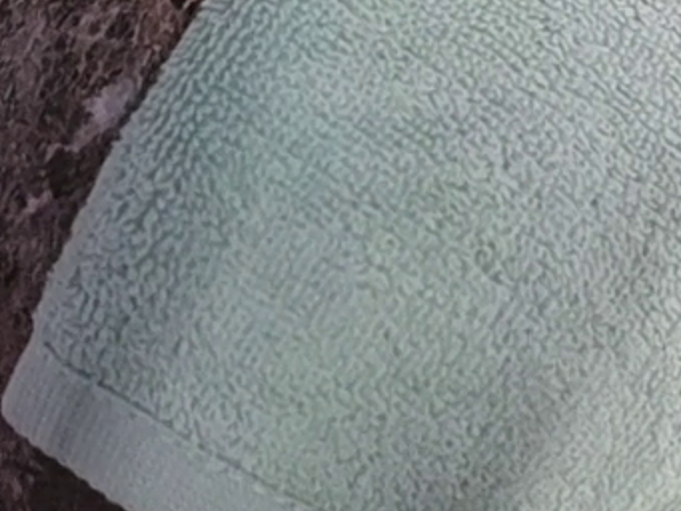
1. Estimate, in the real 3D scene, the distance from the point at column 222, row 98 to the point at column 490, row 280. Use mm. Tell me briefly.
approx 43 mm
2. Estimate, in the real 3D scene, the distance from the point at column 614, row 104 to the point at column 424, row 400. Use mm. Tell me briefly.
approx 47 mm
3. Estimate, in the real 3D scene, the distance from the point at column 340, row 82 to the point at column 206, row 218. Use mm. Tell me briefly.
approx 26 mm
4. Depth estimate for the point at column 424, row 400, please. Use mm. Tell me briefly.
Approximately 91 mm.
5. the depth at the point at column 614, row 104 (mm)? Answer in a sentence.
I'd say 83 mm.
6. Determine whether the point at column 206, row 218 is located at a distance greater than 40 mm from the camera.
yes
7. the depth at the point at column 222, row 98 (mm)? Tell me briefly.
Somewhere near 91 mm.
